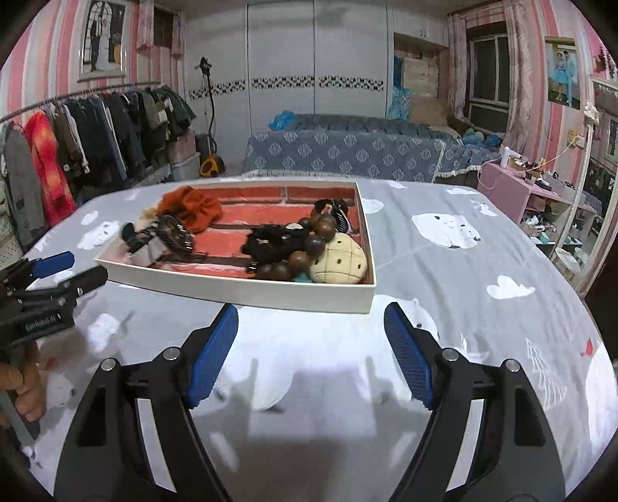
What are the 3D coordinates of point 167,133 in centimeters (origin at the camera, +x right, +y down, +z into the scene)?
(-139.4, -112.0, 187.3)

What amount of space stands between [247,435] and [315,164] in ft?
4.756

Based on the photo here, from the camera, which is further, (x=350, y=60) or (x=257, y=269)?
(x=350, y=60)

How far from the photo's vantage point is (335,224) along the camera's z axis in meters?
0.224

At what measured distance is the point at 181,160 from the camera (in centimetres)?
244.8

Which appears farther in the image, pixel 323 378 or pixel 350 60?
pixel 350 60

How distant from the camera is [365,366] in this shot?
156 mm

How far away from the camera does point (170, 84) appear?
236.3 centimetres

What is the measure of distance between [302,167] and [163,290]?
52.32 inches

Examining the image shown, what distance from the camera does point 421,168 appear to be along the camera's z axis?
1403 mm

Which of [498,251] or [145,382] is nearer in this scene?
[145,382]

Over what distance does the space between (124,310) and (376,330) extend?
0.254 m

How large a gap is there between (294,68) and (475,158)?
2.596 m

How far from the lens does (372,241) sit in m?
0.287

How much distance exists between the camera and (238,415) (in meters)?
0.125

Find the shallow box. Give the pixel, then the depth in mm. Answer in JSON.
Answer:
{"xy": [240, 288], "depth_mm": 196}

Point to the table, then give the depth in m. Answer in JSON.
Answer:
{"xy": [444, 270], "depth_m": 0.234}

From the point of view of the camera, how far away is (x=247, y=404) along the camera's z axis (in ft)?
0.436

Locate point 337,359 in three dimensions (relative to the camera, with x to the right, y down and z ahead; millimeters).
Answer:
(22, 85, 163)
